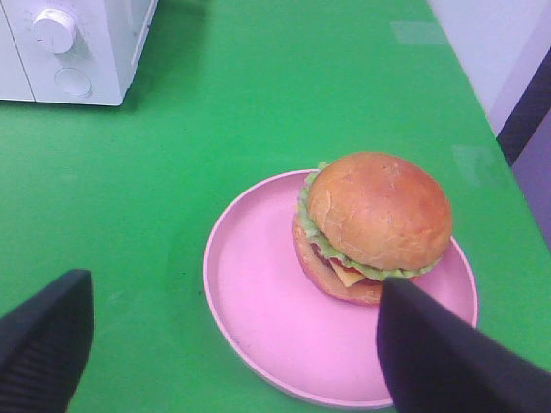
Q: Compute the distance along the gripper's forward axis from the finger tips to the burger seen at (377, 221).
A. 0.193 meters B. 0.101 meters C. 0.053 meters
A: A
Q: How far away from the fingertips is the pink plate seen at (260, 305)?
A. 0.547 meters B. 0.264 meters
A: B
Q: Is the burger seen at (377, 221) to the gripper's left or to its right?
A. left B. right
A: B
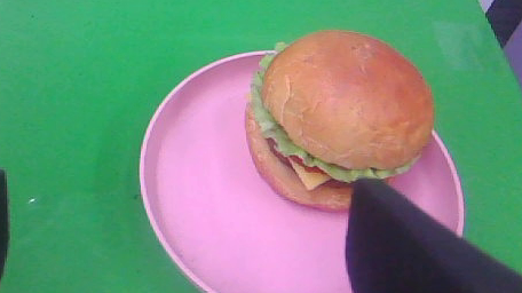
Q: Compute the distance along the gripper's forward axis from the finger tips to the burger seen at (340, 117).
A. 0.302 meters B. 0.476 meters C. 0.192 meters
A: C
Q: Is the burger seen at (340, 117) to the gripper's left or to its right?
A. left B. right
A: B
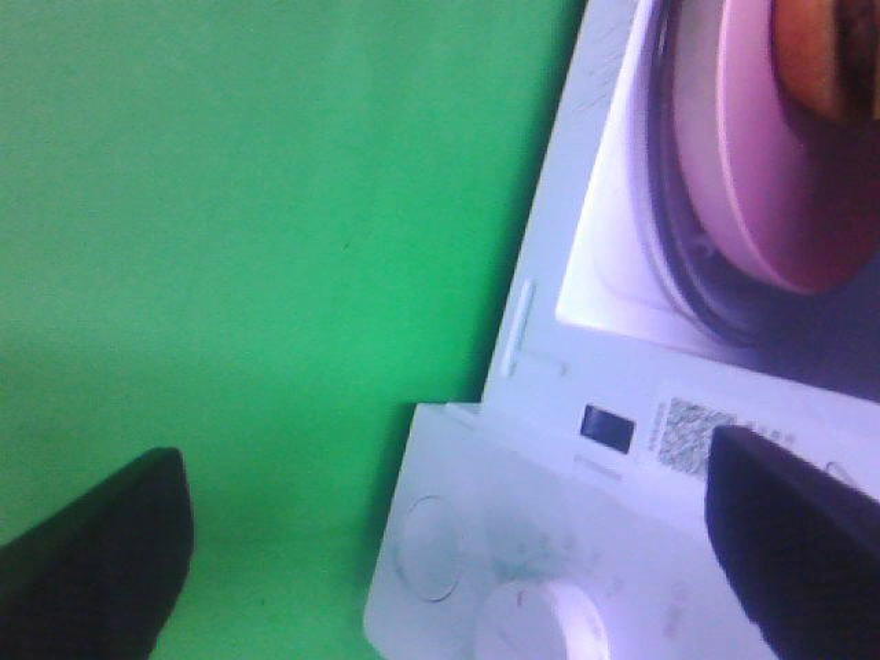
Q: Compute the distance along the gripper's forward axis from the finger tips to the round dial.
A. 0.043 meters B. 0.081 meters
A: A
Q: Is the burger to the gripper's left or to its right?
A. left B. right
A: B
